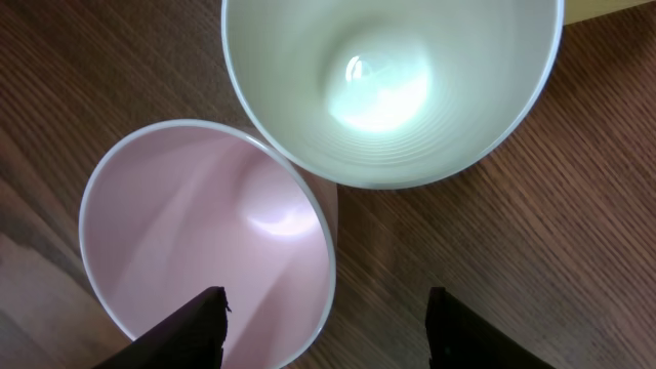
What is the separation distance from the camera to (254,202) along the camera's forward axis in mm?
177

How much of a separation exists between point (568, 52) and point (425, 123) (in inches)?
2.84

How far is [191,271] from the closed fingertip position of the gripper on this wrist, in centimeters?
6.7

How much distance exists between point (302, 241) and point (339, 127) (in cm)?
6.2

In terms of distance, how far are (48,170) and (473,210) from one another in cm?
23.5

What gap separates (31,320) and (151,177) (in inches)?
7.45

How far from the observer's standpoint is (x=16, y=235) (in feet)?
0.661

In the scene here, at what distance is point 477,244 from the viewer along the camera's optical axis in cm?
16.7

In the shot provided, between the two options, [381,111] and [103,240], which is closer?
[103,240]

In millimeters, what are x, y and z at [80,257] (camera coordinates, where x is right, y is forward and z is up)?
(-150, 199, -44)

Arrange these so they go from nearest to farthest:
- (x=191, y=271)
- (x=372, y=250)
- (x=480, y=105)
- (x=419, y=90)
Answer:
(x=480, y=105)
(x=191, y=271)
(x=419, y=90)
(x=372, y=250)

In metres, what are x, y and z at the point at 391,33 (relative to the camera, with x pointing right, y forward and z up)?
(0.028, 0.151, 0.069)

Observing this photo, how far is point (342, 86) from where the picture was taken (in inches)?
6.25

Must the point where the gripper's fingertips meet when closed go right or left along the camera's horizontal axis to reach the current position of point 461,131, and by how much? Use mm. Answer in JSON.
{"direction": "right", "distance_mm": 40}

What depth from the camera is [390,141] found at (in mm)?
147

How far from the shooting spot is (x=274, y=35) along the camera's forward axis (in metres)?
0.112

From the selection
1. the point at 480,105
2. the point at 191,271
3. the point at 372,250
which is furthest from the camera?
the point at 372,250

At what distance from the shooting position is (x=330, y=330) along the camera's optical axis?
18.7cm

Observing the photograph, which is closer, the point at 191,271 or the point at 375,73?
the point at 191,271

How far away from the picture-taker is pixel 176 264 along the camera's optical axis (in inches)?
5.09

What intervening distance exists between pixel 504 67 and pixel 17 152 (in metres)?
0.249

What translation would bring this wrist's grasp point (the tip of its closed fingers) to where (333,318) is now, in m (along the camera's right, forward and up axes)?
(0.004, 0.090, -0.041)

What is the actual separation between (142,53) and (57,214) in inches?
4.32

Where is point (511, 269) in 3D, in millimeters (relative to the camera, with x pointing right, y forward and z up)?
(93, 167, -42)

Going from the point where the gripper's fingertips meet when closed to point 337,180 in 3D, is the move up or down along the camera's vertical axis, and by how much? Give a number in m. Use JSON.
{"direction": "up", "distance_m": 0.035}

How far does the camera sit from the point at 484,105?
0.312 feet
